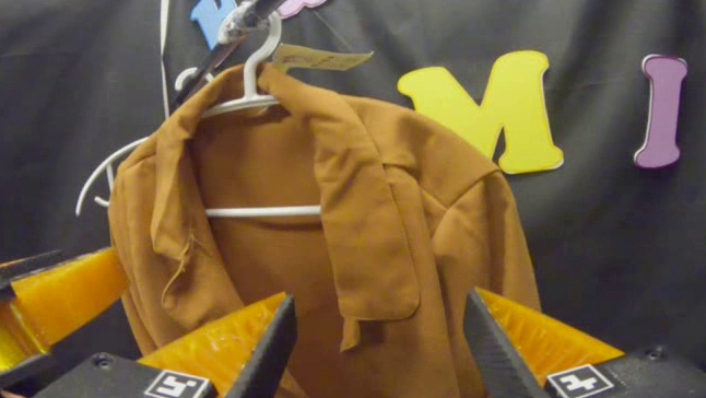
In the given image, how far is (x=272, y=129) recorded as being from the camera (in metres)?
0.275

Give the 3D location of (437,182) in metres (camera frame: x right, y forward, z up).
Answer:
(0.060, 0.242, 0.013)

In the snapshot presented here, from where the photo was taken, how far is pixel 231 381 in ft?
0.283

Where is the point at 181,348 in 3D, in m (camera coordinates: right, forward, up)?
(-0.059, 0.101, -0.060)

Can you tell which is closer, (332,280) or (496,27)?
(332,280)

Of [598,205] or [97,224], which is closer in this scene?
[598,205]

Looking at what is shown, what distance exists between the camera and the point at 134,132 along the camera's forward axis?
943 mm

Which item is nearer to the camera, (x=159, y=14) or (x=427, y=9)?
(x=427, y=9)

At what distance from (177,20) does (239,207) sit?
1178mm

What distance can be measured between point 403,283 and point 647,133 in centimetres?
72.7

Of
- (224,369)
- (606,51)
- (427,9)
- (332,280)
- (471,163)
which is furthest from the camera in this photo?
(427,9)

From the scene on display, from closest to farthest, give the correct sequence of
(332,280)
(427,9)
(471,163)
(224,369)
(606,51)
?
(224,369) → (471,163) → (332,280) → (606,51) → (427,9)

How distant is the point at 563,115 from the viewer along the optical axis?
63.4cm

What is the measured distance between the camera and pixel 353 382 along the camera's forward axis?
0.297 m

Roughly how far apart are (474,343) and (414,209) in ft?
0.406

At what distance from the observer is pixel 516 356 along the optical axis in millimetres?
90

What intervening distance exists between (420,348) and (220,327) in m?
0.188

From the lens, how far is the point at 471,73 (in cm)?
69.2

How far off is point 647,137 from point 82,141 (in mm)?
1483

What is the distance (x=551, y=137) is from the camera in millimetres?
653

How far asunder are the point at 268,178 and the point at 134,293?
0.216 meters

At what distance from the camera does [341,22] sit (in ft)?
2.596

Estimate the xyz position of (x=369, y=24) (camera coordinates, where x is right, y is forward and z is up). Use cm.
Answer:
(3.7, 76.3, 48.5)
